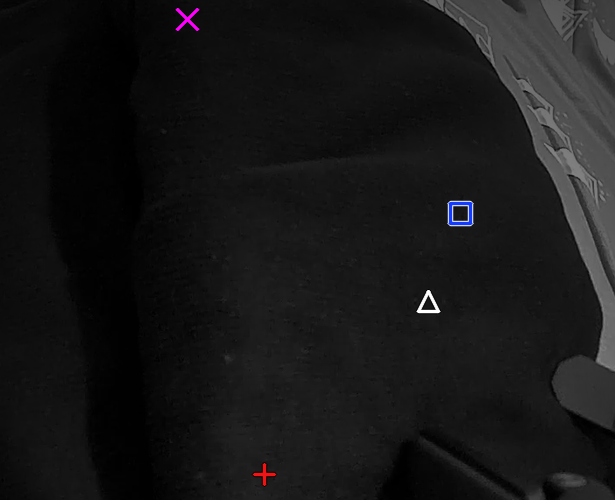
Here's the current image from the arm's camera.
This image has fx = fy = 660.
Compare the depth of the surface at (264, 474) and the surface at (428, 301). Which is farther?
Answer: surface at (428, 301)
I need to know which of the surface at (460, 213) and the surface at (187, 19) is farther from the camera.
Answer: surface at (460, 213)
